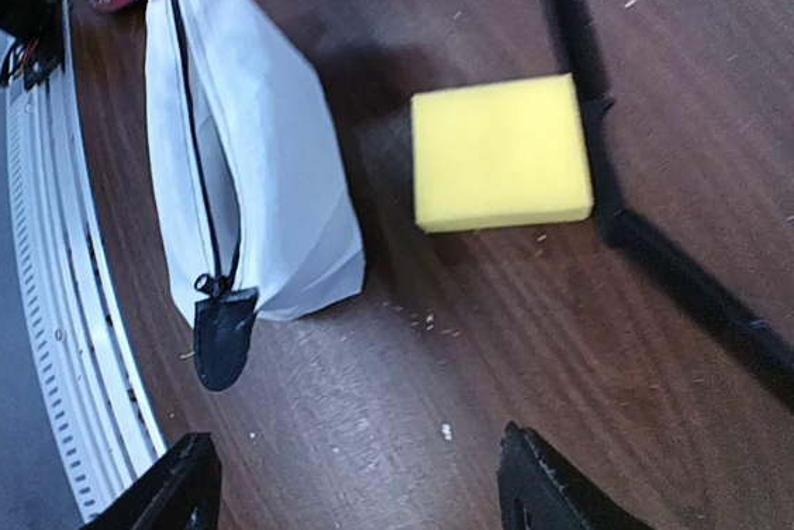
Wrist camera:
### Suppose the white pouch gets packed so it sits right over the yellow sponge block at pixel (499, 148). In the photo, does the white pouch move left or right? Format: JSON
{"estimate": "right"}

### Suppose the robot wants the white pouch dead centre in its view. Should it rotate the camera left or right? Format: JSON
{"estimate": "left"}

